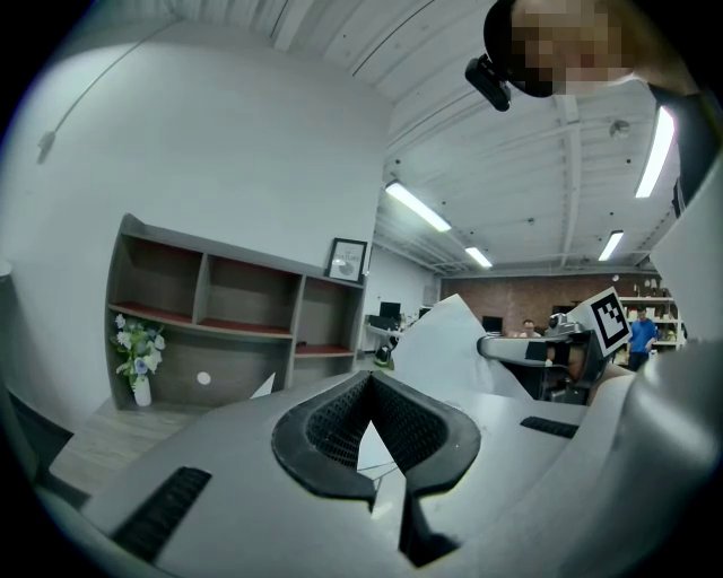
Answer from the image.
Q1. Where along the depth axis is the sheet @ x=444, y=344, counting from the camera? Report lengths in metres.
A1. 0.190 metres.

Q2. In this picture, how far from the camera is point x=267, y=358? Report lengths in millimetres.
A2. 583 millimetres.

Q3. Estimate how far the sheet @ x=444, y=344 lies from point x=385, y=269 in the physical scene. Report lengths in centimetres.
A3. 434.0 centimetres.

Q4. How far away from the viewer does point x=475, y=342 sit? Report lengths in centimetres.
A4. 18.7 centimetres.

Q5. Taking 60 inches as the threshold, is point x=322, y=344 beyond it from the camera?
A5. No.

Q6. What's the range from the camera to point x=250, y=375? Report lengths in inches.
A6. 21.2 inches.

